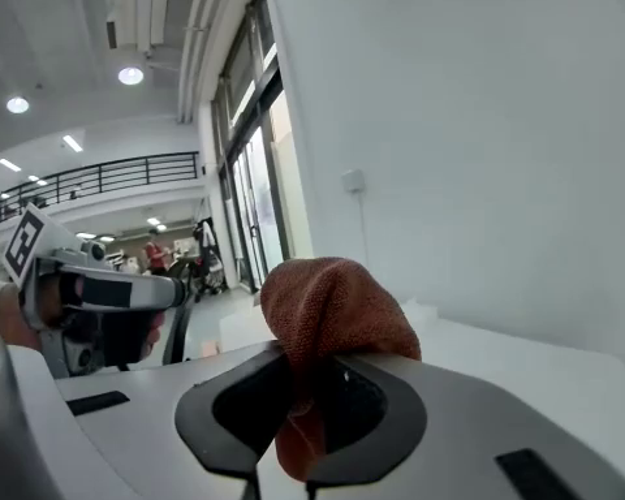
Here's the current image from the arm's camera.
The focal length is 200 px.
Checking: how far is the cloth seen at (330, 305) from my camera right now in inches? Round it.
4 inches

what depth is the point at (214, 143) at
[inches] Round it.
151 inches

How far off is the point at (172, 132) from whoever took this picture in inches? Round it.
158 inches

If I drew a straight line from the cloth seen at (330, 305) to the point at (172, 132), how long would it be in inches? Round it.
245 inches

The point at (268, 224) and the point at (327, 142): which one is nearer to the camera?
the point at (327, 142)

